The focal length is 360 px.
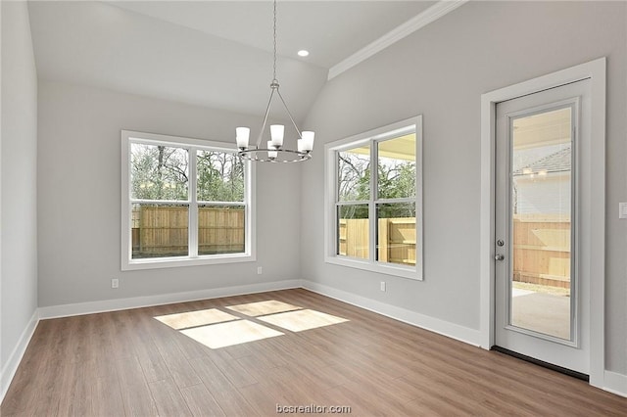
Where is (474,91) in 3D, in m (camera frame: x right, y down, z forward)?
(1.58, -1.15, 3.50)

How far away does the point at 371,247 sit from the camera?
15.9 feet

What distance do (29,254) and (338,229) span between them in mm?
3835

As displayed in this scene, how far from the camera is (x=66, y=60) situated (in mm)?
4188

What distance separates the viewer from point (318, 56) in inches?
197

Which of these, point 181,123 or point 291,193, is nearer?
point 181,123

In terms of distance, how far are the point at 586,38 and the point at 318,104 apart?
12.1 ft

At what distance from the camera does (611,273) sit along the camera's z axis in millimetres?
2557

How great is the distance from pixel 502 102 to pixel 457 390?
2.52m

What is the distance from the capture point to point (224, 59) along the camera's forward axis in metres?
4.77

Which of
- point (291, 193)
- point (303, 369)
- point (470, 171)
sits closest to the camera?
point (303, 369)

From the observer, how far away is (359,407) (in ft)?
7.67

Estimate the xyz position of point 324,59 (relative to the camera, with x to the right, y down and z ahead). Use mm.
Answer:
(161, -2136, 5105)

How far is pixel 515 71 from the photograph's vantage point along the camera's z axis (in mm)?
3162

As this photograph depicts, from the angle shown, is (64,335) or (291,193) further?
(291,193)

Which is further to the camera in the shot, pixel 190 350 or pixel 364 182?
pixel 364 182

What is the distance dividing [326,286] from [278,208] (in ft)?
5.03

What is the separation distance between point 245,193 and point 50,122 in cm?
271

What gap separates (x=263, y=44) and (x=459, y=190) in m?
3.08

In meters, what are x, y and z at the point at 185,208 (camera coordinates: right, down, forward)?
(-1.93, 0.01, 5.38)

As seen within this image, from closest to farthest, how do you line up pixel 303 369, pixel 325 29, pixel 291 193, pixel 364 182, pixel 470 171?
pixel 303 369
pixel 470 171
pixel 325 29
pixel 364 182
pixel 291 193

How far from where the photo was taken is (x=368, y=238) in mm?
4957

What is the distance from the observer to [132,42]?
13.9 ft
